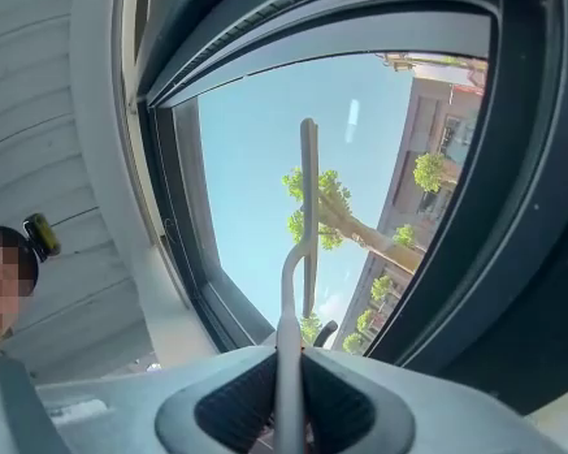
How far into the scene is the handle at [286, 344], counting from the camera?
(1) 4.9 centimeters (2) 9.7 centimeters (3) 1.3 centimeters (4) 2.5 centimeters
(2) 9.7 centimeters
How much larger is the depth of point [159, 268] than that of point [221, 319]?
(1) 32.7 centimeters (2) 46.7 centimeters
(1) 32.7 centimeters
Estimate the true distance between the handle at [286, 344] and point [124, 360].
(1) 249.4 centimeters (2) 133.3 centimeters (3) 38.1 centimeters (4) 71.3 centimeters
(1) 249.4 centimeters
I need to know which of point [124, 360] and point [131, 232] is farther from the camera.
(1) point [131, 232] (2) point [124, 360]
(2) point [124, 360]
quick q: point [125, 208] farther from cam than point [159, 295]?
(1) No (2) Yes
(2) Yes
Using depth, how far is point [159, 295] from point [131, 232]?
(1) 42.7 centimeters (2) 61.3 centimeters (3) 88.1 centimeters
(2) 61.3 centimeters
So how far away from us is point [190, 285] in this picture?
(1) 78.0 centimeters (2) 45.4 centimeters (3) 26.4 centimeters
(1) 78.0 centimeters
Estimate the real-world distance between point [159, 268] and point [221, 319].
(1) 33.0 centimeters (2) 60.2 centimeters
(2) 60.2 centimeters
